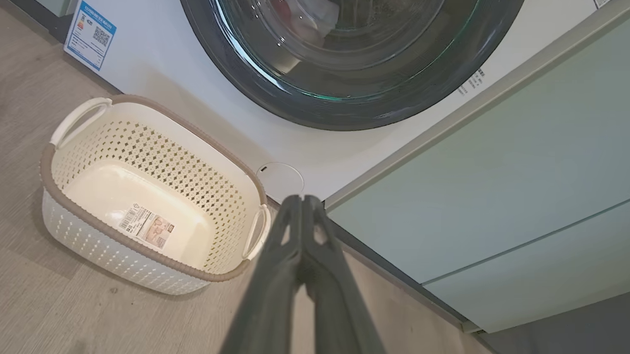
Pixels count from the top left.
### What's the depth of the spot at pixel (x=449, y=272) in this frame? Reply in plain English.
I'd say 0.893 meters.

### Report the point-to-point distance between the spot at pixel (x=414, y=64) and the basket at (x=151, y=199). Reply in plain English.
Best guess: 0.508 meters.

### If I'm looking through this camera, how far away is the basket at (x=151, y=199)? Reply in plain English.
It's roughly 0.560 meters from the lens.

### Which one is more in the foreground, the spot at pixel (x=146, y=310) or the spot at pixel (x=244, y=208)? Reply in plain English.
I'd say the spot at pixel (x=146, y=310).

### Which is the closer of the two, the spot at pixel (x=432, y=209) or the spot at pixel (x=134, y=97)? Reply in plain English.
The spot at pixel (x=134, y=97) sits closer.

### How much distance separates the camera from the spot at pixel (x=100, y=14)? Reply in plain English.
Looks like 0.509 meters.

### distance from the spot at pixel (x=134, y=97) to the spot at pixel (x=100, y=14)? Reply in plain English.
Roughly 0.184 meters.

